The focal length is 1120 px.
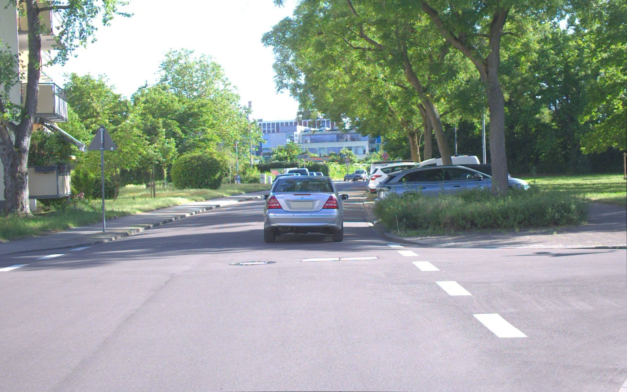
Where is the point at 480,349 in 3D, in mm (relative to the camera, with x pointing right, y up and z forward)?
(1415, -1315, 9388)

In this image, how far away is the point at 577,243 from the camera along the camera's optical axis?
836 inches

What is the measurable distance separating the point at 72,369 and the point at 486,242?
15087mm

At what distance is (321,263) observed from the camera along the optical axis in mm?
18101

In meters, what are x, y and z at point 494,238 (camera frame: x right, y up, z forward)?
(3.83, -0.97, 23.32)

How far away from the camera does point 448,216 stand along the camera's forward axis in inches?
996

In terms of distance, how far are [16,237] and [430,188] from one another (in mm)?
10711

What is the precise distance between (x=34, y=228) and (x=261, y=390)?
22597 mm

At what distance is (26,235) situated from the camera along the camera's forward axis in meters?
28.2

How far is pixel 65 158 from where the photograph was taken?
3798cm

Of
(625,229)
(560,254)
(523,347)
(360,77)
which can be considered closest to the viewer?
(523,347)

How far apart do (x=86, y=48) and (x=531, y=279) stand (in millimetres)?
24922

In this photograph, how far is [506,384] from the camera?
7940 mm

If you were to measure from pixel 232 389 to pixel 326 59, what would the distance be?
39820 millimetres

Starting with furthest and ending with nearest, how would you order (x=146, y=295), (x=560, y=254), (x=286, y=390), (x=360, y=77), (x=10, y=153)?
(x=360, y=77) → (x=10, y=153) → (x=560, y=254) → (x=146, y=295) → (x=286, y=390)

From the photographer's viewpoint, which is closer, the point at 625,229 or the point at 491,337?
the point at 491,337

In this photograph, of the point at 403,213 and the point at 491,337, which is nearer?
the point at 491,337

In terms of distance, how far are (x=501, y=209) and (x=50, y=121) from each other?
19.1m

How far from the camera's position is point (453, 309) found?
39.7 ft

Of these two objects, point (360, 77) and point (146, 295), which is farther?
point (360, 77)

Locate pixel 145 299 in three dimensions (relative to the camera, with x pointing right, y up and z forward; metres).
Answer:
(-2.05, -1.32, 13.80)

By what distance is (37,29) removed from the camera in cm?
3764

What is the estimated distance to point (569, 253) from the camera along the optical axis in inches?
743
